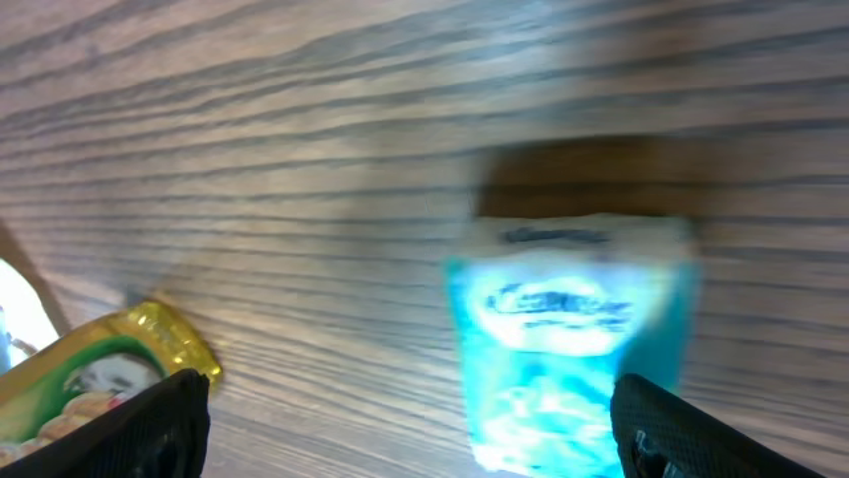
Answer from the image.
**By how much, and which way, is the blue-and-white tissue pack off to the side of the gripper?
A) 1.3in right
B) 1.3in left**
A

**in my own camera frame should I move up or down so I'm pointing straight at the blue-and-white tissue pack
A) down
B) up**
B

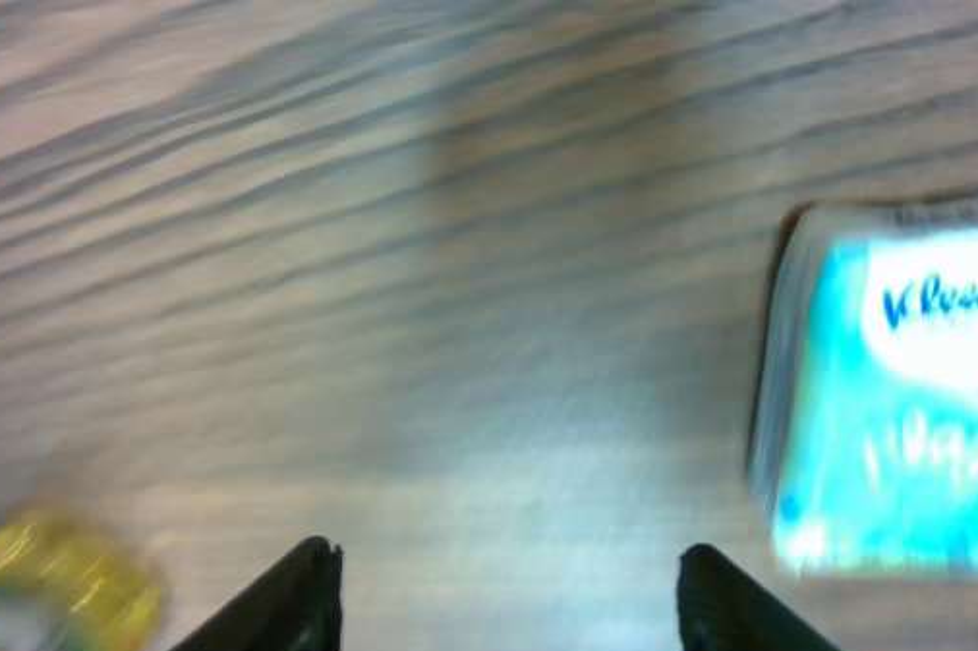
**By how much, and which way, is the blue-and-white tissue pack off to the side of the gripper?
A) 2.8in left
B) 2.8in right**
B

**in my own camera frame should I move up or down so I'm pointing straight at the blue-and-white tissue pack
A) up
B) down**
A

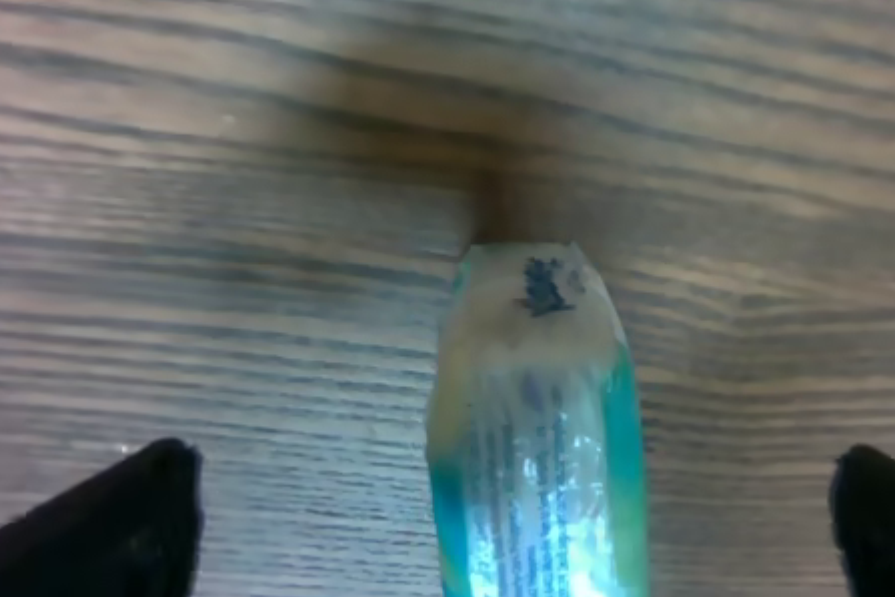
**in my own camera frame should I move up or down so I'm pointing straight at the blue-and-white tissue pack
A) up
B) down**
A

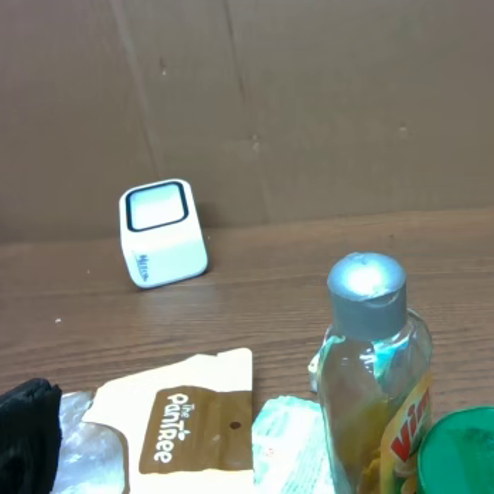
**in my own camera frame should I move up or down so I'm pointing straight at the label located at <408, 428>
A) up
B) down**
B

